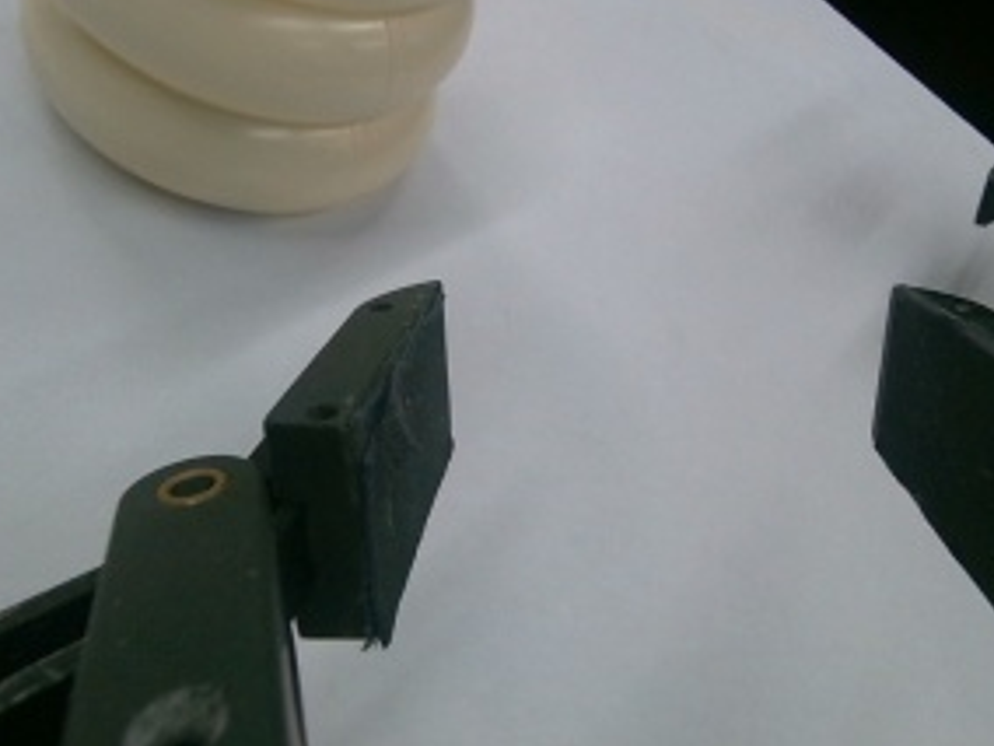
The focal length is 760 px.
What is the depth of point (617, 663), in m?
0.180
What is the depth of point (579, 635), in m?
0.180
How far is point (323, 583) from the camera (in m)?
0.074
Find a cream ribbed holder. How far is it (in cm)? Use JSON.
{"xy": [246, 36], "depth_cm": 15.6}
